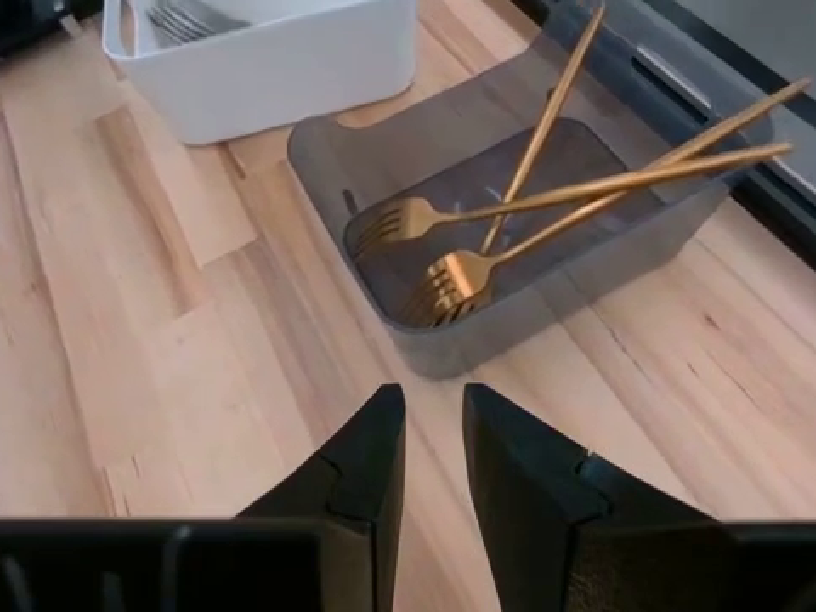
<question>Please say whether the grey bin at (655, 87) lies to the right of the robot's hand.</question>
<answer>yes</answer>
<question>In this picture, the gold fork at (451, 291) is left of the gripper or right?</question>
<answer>right</answer>
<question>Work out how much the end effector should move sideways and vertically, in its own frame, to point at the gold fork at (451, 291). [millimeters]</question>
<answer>21 mm to the right, 34 mm down</answer>
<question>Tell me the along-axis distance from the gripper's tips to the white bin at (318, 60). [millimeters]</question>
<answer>273 mm</answer>
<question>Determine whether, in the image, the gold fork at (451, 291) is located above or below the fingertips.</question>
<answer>above</answer>
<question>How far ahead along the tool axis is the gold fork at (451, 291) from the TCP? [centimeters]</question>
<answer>17.0 cm</answer>
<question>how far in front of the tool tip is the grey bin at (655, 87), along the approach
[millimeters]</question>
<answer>217 mm</answer>
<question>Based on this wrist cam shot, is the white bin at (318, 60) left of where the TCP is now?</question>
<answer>yes</answer>
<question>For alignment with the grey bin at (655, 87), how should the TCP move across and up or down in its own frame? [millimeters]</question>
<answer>130 mm to the right, 64 mm up</answer>
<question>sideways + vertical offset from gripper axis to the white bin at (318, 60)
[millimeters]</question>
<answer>54 mm to the left, 81 mm up</answer>
